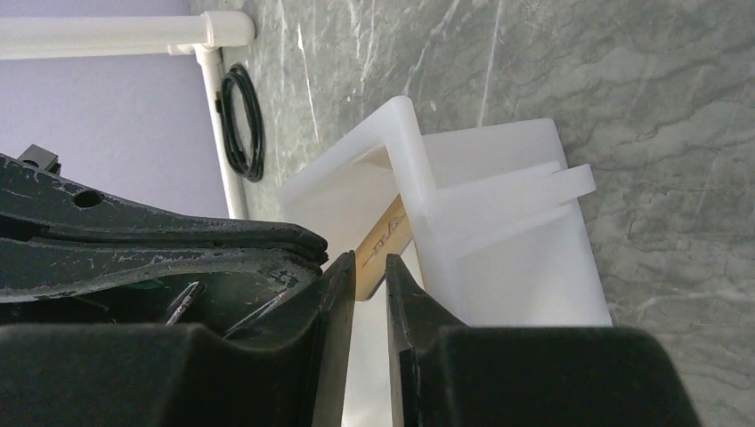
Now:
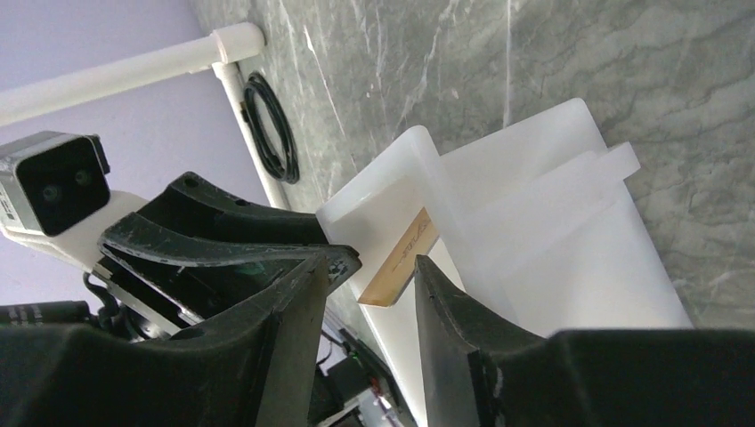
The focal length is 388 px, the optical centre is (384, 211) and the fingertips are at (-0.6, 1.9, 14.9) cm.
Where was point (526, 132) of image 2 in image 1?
[500, 134]
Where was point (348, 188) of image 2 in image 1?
[318, 165]
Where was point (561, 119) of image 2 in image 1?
[531, 131]
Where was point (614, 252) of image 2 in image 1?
[559, 266]
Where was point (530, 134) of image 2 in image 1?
[502, 137]
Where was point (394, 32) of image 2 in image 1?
[385, 41]
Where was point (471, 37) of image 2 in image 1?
[456, 54]
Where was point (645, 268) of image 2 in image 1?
[586, 285]
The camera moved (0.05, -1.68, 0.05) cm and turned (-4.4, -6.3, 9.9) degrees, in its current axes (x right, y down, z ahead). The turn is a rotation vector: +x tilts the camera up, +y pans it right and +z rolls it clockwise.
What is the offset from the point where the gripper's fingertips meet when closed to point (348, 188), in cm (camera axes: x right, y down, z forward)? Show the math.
In image 1: (318, 165)
Lens distortion: small
Without the rotation = (318, 165) rotated by (4.4, 6.3, -9.9) degrees = (351, 144)
Disparity in y = 144 − 188 = -44 px
Pixels from centre = 144 − 211 = -67 px
Depth = (focal length × move down − pixels from centre × move ahead) ÷ disparity = (388 × (-1.68) − (-67) × 0.05) ÷ (-44) = (-651.84 − (-3.35)) ÷ (-44) = -648.49 ÷ (-44) = 14.7 cm
Right of the camera = (x − centre x) × depth ÷ focal length = (348 − 384) × 14.7 ÷ 388 = -1.4 cm
Down from the camera = (y − centre y) × depth ÷ focal length = (188 − 211) × 14.7 ÷ 388 = -0.9 cm
Offset = (right, down, depth) − fingertips = (-1.4, -0.9, 14.7) − (-0.6, 1.9, 14.9) = (-0.8, -2.8, -0.2) cm
Would closing now pinch that exact spot? no
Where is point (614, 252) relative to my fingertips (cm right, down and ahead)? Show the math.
In image 1: (559, 266)
Lens distortion: small
Without the rotation = (559, 266) rotated by (4.4, 6.3, -9.9) degrees = (617, 202)
Disparity in y = 202 − 252 = -50 px
Pixels from centre = 202 − 211 = -9 px
Depth = (focal length × move down − pixels from centre × move ahead) ÷ disparity = (388 × (-1.68) − (-9) × 0.05) ÷ (-50) = (-651.84 − (-0.45)) ÷ (-50) = -651.39 ÷ (-50) = 13.0 cm
Right of the camera = (x − centre x) × depth ÷ focal length = (614 − 384) × 13.0 ÷ 388 = 7.7 cm
Down from the camera = (y − centre y) × depth ÷ focal length = (252 − 211) × 13.0 ÷ 388 = 1.4 cm
Offset = (right, down, depth) − fingertips = (7.7, 1.4, 13.0) − (-0.6, 1.9, 14.9) = (8.3, -0.5, -1.9) cm
Would closing now pinch that exact spot? no
